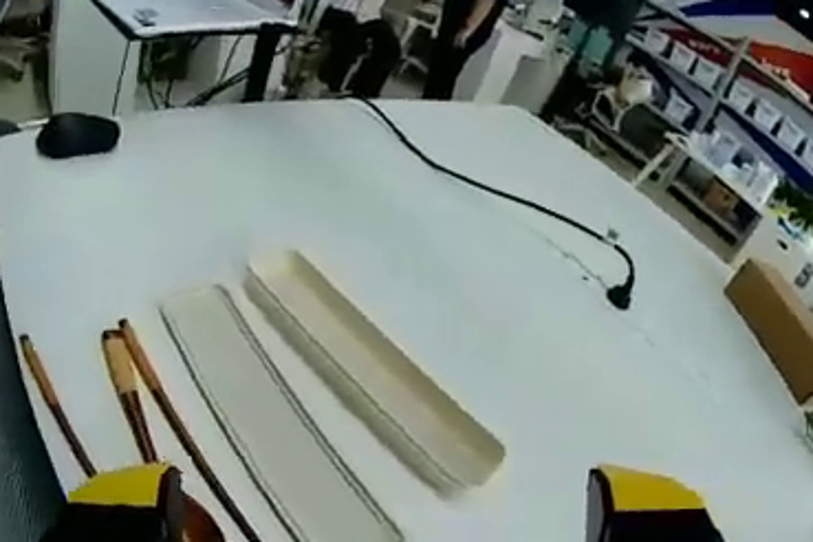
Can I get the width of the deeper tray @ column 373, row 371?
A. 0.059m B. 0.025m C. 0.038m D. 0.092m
A

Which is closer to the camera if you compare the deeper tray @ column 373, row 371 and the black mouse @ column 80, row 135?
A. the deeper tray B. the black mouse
A

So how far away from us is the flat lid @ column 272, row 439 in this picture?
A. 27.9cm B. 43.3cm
A

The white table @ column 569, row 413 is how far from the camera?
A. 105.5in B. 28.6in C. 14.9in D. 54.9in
C

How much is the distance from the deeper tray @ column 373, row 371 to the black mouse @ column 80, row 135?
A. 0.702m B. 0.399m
B

